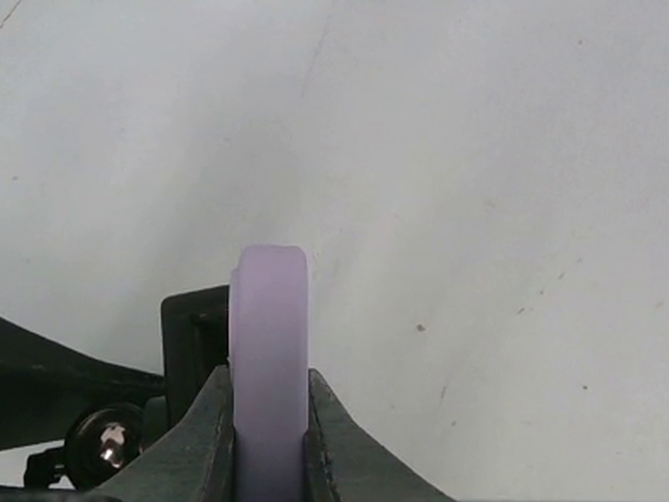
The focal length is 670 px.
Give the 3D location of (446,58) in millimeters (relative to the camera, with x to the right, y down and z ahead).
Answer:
(69, -120, 435)

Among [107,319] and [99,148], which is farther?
[99,148]

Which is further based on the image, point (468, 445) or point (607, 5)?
point (607, 5)

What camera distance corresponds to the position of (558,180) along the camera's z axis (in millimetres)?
405

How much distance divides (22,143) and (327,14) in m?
0.210

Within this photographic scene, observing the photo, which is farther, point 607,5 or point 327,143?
point 607,5

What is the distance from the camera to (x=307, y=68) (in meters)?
0.428

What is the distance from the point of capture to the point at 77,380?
170 mm

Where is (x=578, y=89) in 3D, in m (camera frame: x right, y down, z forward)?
(0.149, -0.098, 0.430)

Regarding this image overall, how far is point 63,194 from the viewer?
38.7cm

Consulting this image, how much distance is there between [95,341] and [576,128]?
310mm

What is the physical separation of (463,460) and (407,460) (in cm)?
2.9

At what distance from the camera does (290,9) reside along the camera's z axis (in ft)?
1.458

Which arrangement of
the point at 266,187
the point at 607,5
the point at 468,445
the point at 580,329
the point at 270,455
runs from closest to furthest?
the point at 270,455
the point at 468,445
the point at 580,329
the point at 266,187
the point at 607,5

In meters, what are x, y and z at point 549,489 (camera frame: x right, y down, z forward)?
(0.109, 0.122, 0.337)

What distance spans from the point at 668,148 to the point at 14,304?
0.394 m

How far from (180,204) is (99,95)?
94 mm

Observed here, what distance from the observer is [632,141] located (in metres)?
0.417

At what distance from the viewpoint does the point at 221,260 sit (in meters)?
0.376

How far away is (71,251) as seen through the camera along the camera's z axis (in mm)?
374

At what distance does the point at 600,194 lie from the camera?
1.323 feet

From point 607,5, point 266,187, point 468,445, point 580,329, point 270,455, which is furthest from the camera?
point 607,5

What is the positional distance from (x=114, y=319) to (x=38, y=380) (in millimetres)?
204
